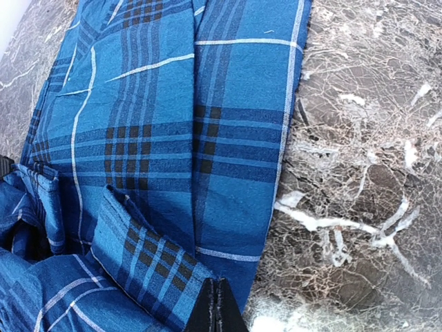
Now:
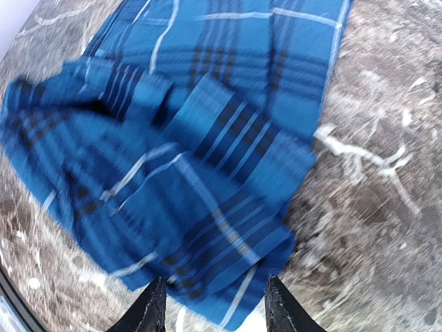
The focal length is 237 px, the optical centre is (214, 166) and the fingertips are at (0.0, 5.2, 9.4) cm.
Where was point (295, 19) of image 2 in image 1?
[228, 50]
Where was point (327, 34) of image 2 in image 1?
[275, 63]
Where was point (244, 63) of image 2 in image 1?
[161, 146]
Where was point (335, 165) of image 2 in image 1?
[307, 249]
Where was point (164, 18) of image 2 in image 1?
[81, 87]
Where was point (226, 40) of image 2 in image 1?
[140, 111]
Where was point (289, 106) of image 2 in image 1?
[227, 196]
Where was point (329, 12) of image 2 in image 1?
[277, 27]
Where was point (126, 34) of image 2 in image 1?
[49, 116]
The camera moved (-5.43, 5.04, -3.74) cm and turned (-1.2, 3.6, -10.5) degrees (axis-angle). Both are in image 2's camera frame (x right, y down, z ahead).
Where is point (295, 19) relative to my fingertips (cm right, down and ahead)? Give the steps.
Match in image 1: (228, 50)
Lens distortion: too large to triangulate
Depth ≈ 16.9 cm
Right of the camera ≈ 6.9 cm
Down from the camera ≈ -12.7 cm
Offset = (right, down, depth) − fingertips = (6.9, -12.7, 16.9) − (0.0, 5.2, 9.4) = (6.9, -17.9, 7.5) cm
Between the fingers? no
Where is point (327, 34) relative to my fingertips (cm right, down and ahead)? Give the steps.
Match in image 1: (275, 63)
Lens distortion: too large to triangulate
Depth ≈ 16.2 cm
Right of the camera ≈ 9.4 cm
Down from the camera ≈ -11.1 cm
Offset = (right, down, depth) − fingertips = (9.4, -11.1, 16.2) − (0.0, 5.2, 9.4) = (9.4, -16.3, 6.8) cm
Between the fingers? no
